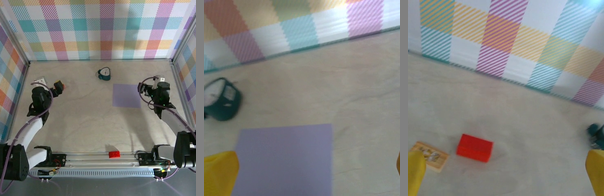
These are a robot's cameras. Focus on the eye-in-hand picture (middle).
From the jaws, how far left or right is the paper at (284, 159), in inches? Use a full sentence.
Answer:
The lateral offset of the paper at (284, 159) from the gripper fingertips is 2 inches to the left.
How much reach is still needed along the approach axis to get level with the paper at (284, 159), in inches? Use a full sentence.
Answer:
To be level with the paper at (284, 159), the gripper must still advance 5 inches.
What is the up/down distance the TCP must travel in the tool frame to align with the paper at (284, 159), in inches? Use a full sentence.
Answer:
In the gripper frame, the vertical correction needed to align with the paper at (284, 159) is 5 inches down.
